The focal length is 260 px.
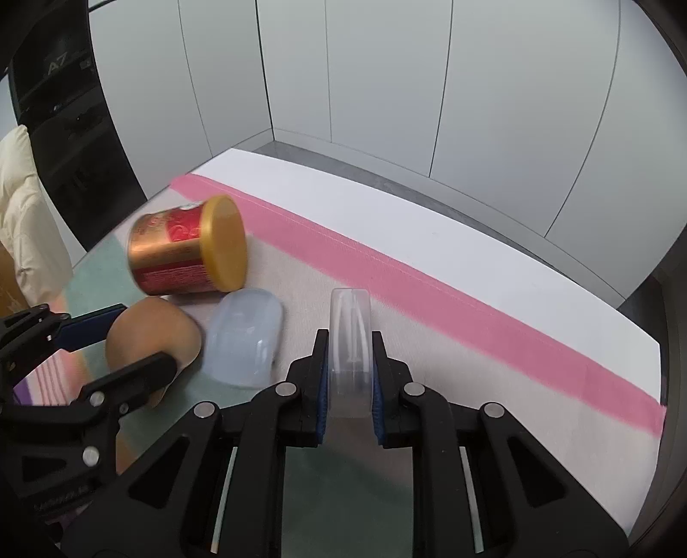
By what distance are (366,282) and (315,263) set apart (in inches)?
1.28

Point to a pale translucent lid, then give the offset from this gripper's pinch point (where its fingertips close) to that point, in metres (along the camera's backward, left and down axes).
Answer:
(245,340), offset (0.014, 0.048, -0.004)

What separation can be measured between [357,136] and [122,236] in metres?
0.952

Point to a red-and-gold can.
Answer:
[184, 248]

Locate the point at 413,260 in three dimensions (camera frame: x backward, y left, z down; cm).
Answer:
(-15.8, -4.2, -0.6)

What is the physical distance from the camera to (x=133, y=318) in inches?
4.20

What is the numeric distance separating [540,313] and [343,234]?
0.459 ft

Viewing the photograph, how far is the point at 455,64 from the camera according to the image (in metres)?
0.530

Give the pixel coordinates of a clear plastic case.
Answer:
(349, 325)

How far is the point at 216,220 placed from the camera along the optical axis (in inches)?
4.35

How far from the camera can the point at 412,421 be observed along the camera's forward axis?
0.221ft

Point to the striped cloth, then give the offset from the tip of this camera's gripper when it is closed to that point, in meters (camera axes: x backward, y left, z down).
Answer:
(472, 335), offset (0.004, -0.067, -0.002)

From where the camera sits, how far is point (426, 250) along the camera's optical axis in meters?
0.163

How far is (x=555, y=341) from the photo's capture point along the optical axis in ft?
0.386

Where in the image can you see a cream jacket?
[17, 206]

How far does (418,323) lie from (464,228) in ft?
0.284

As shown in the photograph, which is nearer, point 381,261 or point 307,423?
point 307,423

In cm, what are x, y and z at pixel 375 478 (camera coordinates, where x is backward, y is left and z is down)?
(-8.6, -1.3, 8.9)

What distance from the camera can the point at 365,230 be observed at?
175 millimetres

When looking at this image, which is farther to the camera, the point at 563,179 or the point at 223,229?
the point at 563,179

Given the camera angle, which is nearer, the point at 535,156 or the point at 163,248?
the point at 163,248

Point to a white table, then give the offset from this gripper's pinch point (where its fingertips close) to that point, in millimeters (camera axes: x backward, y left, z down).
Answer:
(387, 214), offset (-56, -29, -76)

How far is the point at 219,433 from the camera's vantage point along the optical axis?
0.060 m
